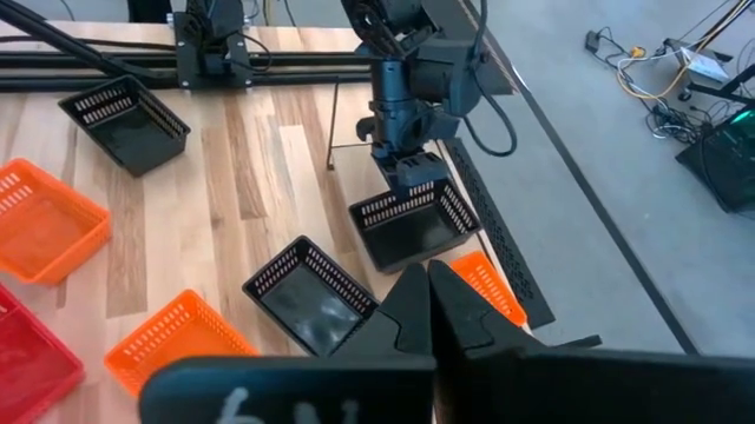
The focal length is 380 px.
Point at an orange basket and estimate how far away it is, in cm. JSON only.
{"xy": [53, 222], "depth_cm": 52.3}
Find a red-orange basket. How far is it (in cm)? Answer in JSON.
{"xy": [473, 266], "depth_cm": 53.6}
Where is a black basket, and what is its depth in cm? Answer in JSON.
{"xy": [116, 111], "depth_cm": 63.4}
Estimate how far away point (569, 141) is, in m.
2.247
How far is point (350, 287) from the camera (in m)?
0.545
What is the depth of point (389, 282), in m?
0.587
